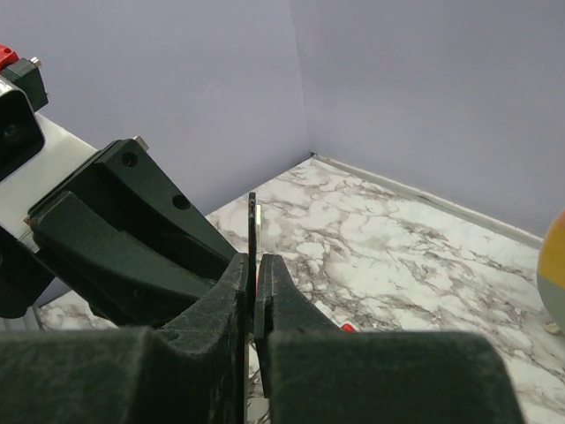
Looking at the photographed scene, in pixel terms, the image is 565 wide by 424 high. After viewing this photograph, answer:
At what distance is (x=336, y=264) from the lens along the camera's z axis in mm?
682

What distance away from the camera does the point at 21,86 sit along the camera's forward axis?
0.161 meters

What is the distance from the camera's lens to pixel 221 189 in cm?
91.9

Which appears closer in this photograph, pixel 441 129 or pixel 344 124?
pixel 441 129

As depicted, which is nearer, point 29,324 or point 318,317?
point 318,317

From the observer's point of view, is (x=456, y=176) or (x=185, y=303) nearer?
(x=185, y=303)

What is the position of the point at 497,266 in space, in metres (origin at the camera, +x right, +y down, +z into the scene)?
(0.350, 0.089, 0.625)

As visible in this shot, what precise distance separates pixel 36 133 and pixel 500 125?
65.7 cm

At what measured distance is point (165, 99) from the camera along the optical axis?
75.5 cm

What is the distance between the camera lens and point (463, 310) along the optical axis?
1.860 ft

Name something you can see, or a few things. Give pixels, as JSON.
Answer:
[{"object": "tag", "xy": [251, 216]}]

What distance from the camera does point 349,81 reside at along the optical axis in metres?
0.832

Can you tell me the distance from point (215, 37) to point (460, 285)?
0.652 m

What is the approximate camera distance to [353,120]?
878 millimetres

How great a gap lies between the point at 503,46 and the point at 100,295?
0.628 meters

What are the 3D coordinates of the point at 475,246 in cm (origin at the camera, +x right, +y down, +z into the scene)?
(33.6, 5.9, 66.9)

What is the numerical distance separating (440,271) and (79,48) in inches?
27.73

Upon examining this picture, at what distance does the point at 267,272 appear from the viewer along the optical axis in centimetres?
11.9
